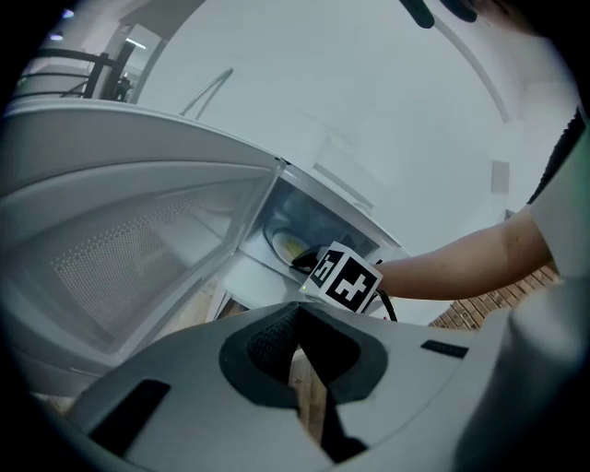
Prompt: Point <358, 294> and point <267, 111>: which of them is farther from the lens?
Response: point <267, 111>

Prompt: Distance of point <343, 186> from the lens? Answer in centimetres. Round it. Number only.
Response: 54

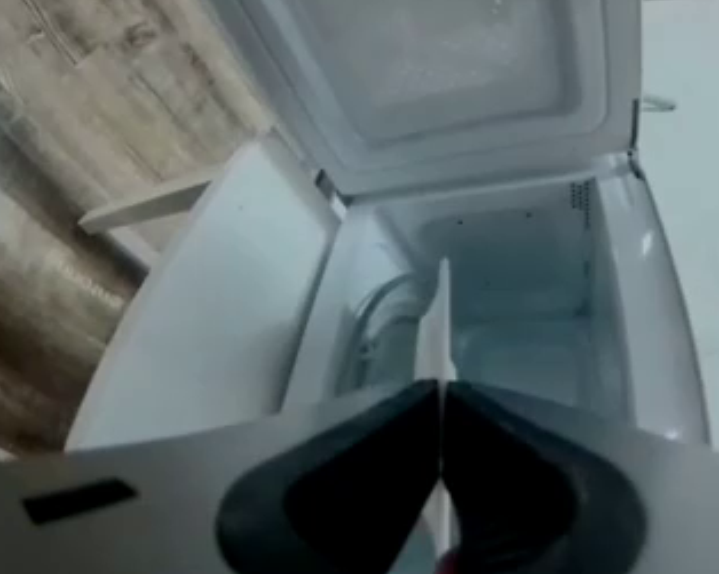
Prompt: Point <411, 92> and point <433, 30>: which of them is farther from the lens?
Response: point <411, 92>

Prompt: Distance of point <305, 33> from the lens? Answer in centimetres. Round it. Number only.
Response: 18

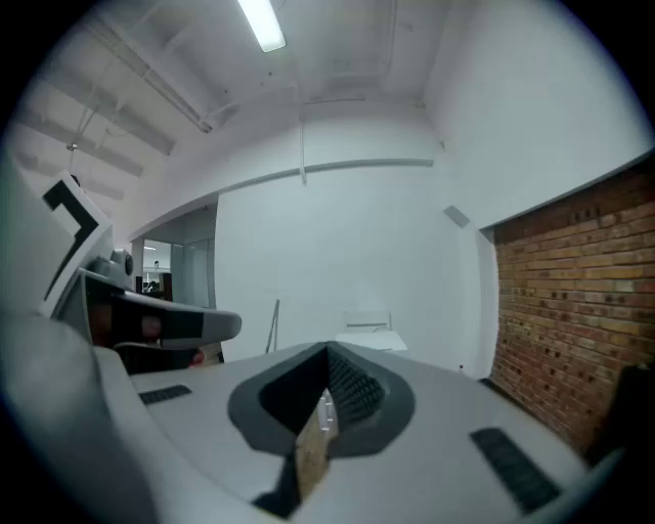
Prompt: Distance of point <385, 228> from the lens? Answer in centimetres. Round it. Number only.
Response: 119

